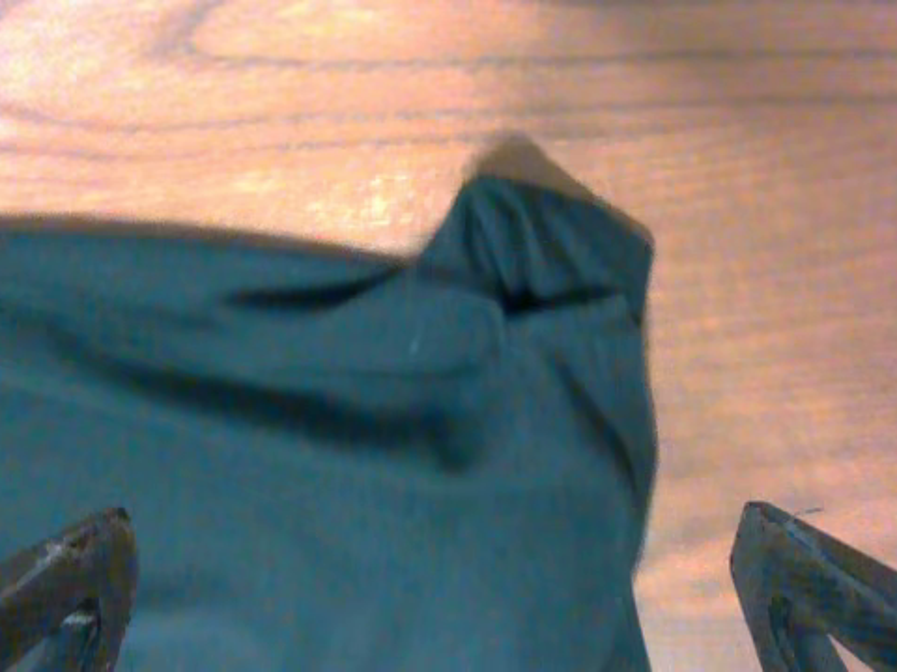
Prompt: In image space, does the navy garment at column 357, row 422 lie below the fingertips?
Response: no

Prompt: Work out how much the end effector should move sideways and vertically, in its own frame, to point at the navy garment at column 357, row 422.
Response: left: 3.1 centimetres and down: 7.0 centimetres

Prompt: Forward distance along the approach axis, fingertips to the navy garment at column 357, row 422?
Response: 14.7 centimetres

